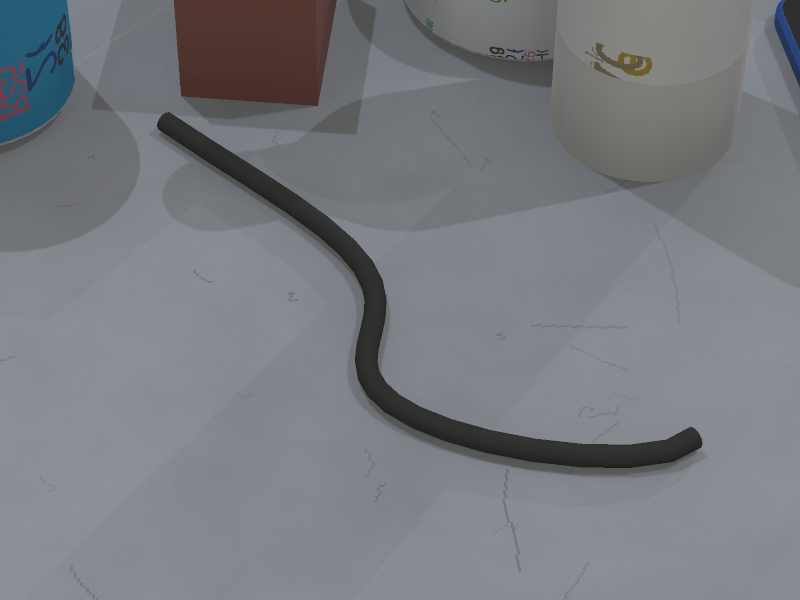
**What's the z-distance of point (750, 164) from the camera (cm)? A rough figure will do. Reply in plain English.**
Roughly 74 centimetres from the viewpoint.

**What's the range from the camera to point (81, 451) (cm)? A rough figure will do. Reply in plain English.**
It's 66 centimetres away.

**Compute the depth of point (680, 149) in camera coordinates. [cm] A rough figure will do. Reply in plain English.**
About 73 centimetres from the camera.

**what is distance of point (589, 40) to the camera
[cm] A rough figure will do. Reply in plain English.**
Estimated at 71 centimetres.

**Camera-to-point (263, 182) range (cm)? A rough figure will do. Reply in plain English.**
72 centimetres or so.

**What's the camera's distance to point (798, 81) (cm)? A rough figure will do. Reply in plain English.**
77 centimetres.

